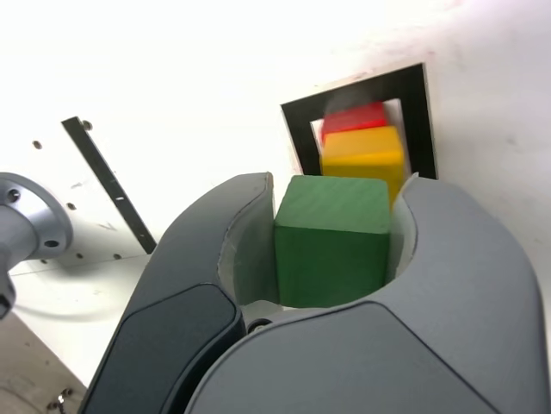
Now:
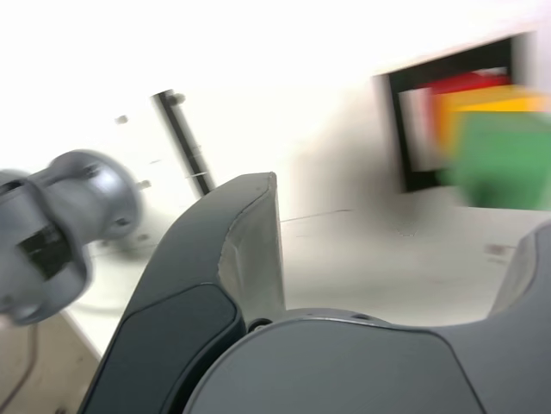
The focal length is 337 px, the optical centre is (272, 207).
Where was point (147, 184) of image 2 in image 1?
[72, 207]
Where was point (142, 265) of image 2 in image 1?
[82, 281]
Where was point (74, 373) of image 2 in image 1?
hidden
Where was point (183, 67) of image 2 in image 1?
[86, 95]
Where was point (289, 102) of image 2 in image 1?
[194, 130]
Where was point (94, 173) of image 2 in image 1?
[17, 197]
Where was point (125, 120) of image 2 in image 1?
[39, 146]
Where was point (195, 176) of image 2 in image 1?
[117, 199]
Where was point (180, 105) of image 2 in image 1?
[88, 132]
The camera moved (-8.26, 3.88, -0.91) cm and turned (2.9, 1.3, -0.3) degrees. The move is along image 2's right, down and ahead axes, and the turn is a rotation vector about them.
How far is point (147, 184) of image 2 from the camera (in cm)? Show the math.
Match in image 1: (72, 207)
Lens distortion: small
Without the rotation = (72, 207) rotated by (-2.9, -1.3, 0.3) degrees = (61, 223)
Disparity in x = 61 - 147 = -86 px
Pixels from centre = 61 - 272 = -211 px
Depth = (focal length × move right - pixels from centre × move ahead) / disparity = (337 × (-8.26) - (-211) × (-0.91)) / (-86) = (-2783.62 - 192.01) / (-86) = -2975.63 / (-86) = 34.6 cm
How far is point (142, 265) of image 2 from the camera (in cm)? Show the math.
Match in image 1: (82, 281)
Lens distortion: small
Without the rotation = (82, 281) rotated by (-2.9, -1.3, 0.3) degrees = (69, 299)
Disparity in x = 69 - 142 = -73 px
Pixels from centre = 69 - 272 = -203 px
Depth = (focal length × move right - pixels from centre × move ahead) / disparity = (337 × (-8.26) - (-203) × (-0.91)) / (-73) = (-2783.62 - 184.73) / (-73) = -2968.35 / (-73) = 40.7 cm
